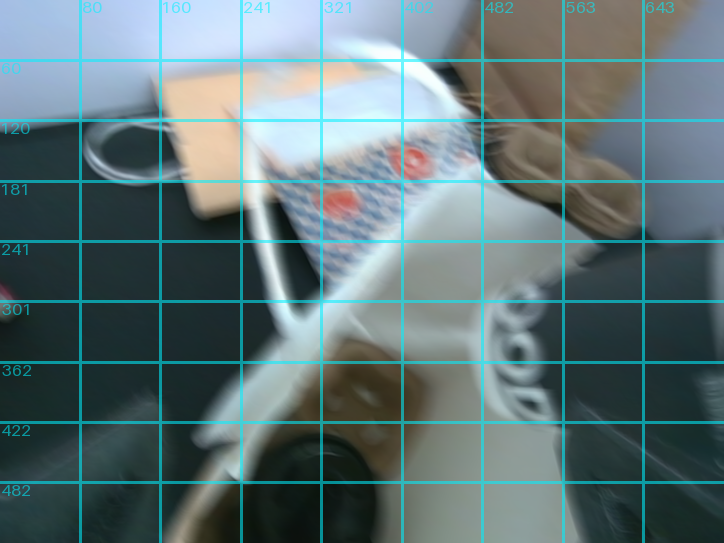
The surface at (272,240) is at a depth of 0.484m.
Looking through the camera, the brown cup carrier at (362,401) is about 0.424m away.
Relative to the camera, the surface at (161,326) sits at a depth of 0.416m.
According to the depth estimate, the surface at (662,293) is 0.133m from the camera.
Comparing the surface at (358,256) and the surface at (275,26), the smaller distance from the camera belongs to the surface at (358,256).
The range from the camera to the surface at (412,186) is 0.546m.
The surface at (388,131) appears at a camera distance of 0.533m.
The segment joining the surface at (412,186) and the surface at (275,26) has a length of 0.275m.
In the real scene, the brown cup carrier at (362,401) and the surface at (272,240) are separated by 0.196m, point to point.
